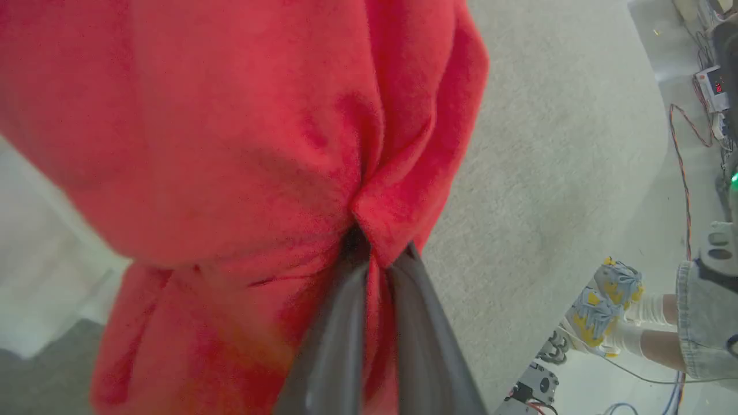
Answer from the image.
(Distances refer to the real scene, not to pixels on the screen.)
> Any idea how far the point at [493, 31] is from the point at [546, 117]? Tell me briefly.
Looks like 73 millimetres.
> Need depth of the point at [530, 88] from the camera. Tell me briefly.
Its depth is about 199 millimetres.
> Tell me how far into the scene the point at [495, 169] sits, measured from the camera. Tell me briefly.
The depth is 178 millimetres.
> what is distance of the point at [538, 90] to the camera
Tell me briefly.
204 millimetres.
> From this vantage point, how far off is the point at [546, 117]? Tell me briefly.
The point at [546, 117] sits about 205 millimetres away.
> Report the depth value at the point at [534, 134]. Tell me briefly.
I'd estimate 198 millimetres.
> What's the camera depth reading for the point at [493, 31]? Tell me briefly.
Depth: 189 millimetres.
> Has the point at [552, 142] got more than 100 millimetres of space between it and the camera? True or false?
true
